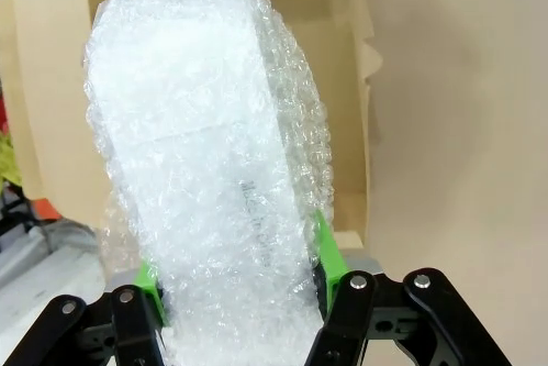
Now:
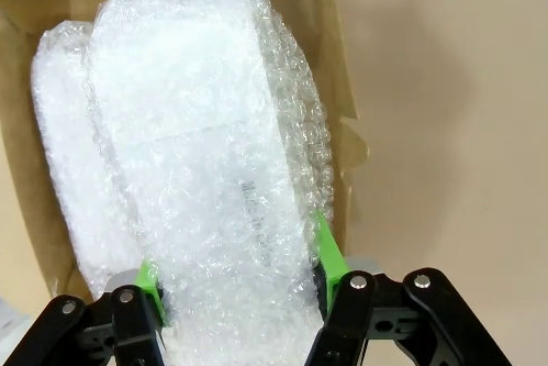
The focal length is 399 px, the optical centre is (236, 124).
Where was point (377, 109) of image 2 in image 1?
[392, 49]
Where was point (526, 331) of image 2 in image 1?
[530, 259]
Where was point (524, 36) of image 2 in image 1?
out of view
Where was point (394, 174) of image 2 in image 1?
[408, 103]
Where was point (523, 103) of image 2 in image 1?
[511, 48]
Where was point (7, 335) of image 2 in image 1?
[39, 306]
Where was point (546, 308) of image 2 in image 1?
[547, 237]
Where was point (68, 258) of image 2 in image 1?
hidden
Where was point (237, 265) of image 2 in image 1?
moved
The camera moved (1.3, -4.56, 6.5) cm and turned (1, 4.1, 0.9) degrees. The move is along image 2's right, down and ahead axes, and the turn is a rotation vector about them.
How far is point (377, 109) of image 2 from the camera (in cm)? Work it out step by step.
In image 1: (392, 49)
Lens distortion: too large to triangulate
Depth ≈ 23.6 cm
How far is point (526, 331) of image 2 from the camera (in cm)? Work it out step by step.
In image 1: (530, 259)
Lens distortion: too large to triangulate
Depth ≈ 23.5 cm
